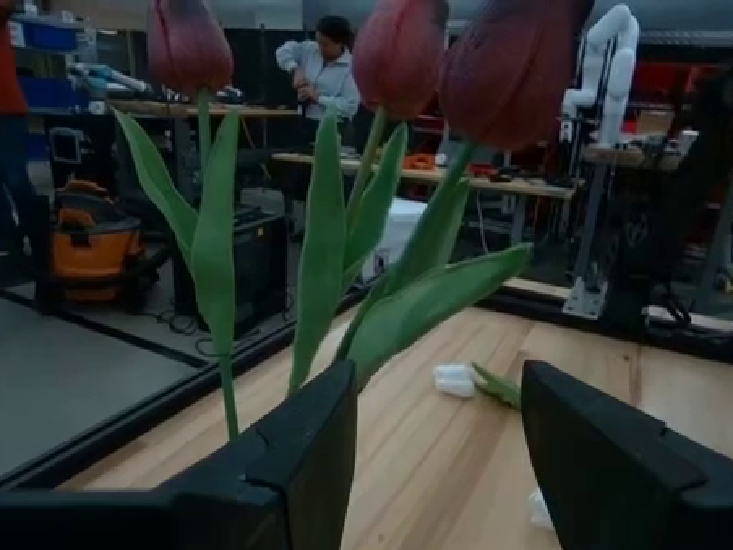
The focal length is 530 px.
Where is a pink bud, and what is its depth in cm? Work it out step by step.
Position in the image: (188, 49)
Edges: (148, 48), (229, 48)
Size in the image = 229 - 148 = 81 px
Real size ≈ 3.5 cm
Depth = focal length × real size / size in the image = 530 × 3.5 / 81 = 22.9 cm
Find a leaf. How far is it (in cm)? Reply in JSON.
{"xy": [404, 315], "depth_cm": 14.2}
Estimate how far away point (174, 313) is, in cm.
263.4
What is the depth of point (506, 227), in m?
3.326
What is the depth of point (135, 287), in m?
2.719
